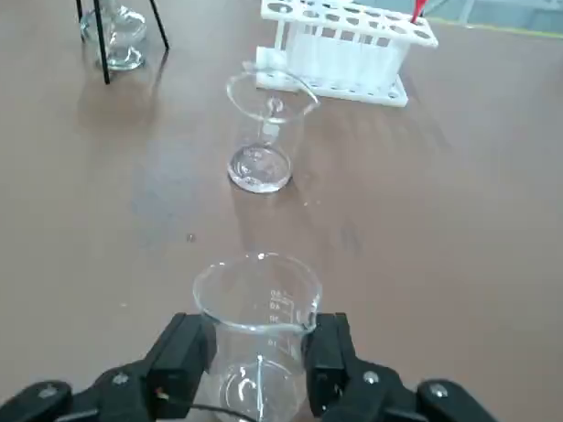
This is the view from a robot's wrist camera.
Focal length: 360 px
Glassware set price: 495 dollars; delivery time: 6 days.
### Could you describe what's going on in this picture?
A black two-fingered gripper is positioned around a clear glass beaker on a brown tabletop. Another glass beaker stands beyond it, near a white test tube rack with something red at its corner. At the upper left, a round glass vessel sits by a stand with black legs.

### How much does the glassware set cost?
The glassware set costs 495 dollars.

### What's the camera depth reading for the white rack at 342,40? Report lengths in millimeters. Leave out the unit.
457

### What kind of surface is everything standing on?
Everything is standing on a smooth, slightly shiny brown tabletop.

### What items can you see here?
Two beakers, a white rack, a glass vessel, a black-legged stand and a black gripper

